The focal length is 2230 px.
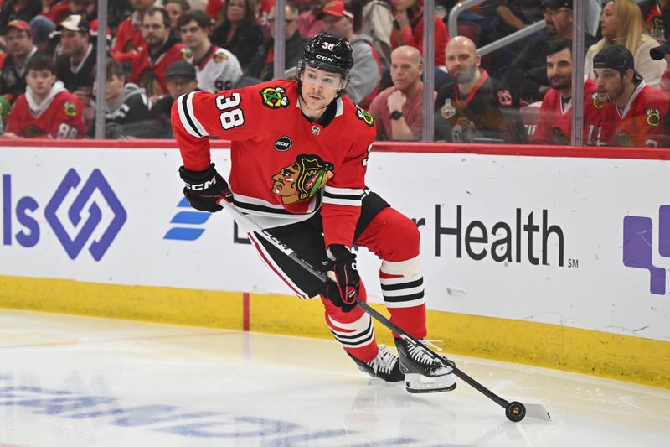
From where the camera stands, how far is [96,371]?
7.98 meters

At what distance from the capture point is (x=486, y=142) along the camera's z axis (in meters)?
8.80

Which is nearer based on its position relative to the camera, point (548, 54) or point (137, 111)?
point (548, 54)

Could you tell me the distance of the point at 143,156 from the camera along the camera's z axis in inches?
407

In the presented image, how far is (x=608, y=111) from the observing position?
26.9ft

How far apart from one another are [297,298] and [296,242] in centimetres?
232

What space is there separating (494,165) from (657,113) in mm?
841

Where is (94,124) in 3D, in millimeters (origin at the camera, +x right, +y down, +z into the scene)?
(-1180, -484, 10906)

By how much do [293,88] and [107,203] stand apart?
3.68 meters

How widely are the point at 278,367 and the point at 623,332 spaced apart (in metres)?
1.33

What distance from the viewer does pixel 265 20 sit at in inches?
396

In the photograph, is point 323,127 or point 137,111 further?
point 137,111

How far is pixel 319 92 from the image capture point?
263 inches

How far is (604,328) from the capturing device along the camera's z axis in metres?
7.84

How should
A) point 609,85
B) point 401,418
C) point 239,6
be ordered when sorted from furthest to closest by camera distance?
point 239,6 > point 609,85 > point 401,418

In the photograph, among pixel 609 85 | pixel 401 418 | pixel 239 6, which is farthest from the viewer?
pixel 239 6

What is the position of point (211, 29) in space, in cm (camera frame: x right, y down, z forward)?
(-58, -90, 1037)

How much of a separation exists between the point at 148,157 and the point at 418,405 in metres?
3.57

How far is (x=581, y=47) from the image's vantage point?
8.35 metres

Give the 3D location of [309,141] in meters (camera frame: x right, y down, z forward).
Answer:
(-0.08, -0.25, 6.91)

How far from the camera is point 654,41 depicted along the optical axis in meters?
7.85

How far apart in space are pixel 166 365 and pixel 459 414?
71.0 inches

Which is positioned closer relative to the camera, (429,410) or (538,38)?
(429,410)
